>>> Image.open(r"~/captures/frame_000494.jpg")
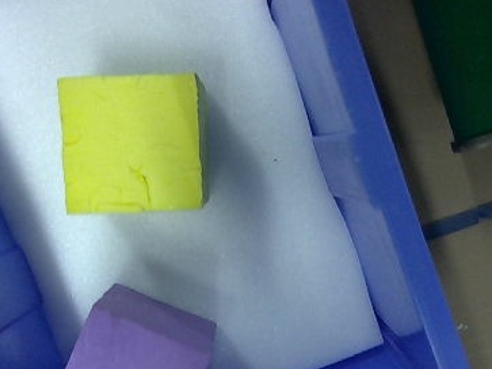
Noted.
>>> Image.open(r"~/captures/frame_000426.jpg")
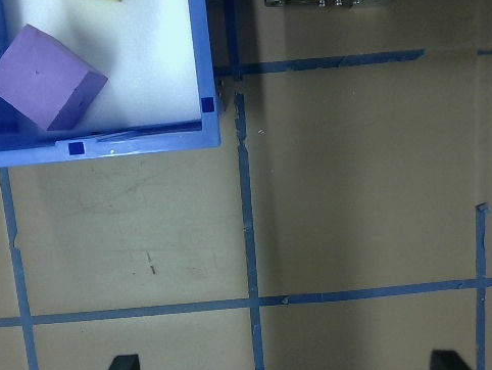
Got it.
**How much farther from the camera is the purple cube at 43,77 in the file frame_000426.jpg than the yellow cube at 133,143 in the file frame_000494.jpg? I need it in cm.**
9.0cm

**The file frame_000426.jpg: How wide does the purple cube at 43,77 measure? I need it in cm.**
7.9cm

